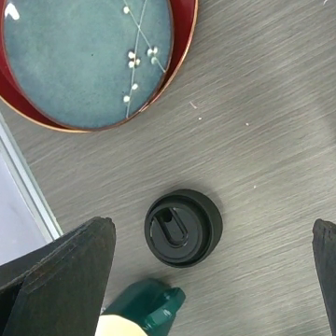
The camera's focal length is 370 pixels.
depth at the loose black lid at pixel x=183, y=228 ... 16.3 inches
point x=68, y=208 depth (from camera) ... 20.2 inches
depth of point x=207, y=134 ... 16.9 inches
closer: point x=286, y=32 or point x=122, y=275 ... Point x=286, y=32
lens-to-point x=59, y=185 distance ... 20.1 inches
point x=63, y=25 vs point x=92, y=249 nearer ... Point x=92, y=249
